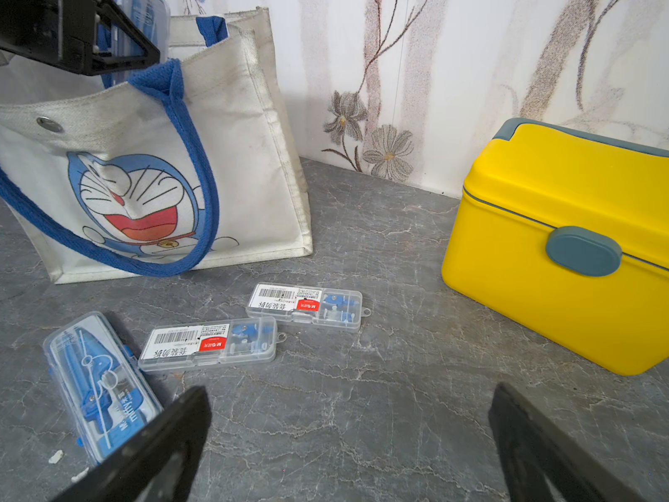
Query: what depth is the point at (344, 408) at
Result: ~0.256 m
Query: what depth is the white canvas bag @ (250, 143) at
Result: ~0.279 m
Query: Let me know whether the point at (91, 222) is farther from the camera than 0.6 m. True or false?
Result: false
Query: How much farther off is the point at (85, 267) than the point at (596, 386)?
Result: ~0.102 m
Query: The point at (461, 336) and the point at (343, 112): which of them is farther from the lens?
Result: the point at (343, 112)
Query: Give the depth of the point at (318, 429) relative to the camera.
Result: ~0.246 m
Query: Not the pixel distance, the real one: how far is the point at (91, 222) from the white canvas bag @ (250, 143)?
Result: ~0.174 m
